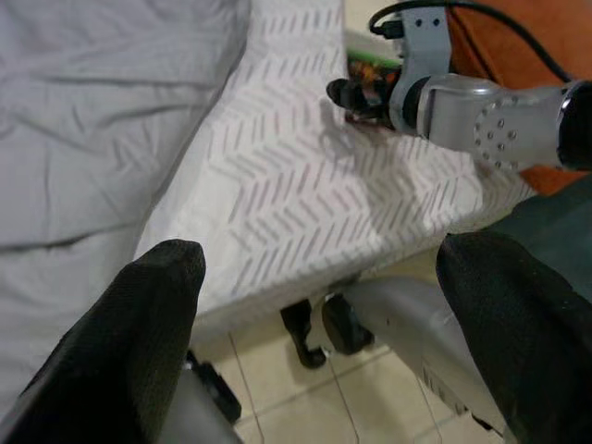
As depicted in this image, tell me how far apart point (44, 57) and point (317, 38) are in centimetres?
30.0

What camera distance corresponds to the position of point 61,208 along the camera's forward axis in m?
0.28

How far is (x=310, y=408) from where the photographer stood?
0.80m

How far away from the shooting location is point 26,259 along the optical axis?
26.4 centimetres

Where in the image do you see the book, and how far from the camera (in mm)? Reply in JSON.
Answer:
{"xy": [369, 68], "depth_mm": 467}

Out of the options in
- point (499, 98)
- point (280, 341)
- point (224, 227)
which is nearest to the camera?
point (499, 98)

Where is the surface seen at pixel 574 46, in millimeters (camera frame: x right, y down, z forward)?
(320, -200, 429)

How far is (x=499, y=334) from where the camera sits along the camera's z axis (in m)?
0.08

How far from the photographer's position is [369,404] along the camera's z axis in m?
0.84

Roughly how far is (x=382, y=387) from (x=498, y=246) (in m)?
0.87

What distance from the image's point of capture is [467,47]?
452 millimetres

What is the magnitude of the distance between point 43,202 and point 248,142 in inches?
7.81

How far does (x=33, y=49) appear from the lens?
12.95 inches

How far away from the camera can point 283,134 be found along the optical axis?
41.6 cm

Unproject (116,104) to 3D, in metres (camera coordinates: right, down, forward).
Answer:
(-0.157, -0.099, 0.319)

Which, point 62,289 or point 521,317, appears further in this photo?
point 62,289

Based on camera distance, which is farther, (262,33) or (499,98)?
(262,33)

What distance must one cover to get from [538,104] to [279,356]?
27.79 inches
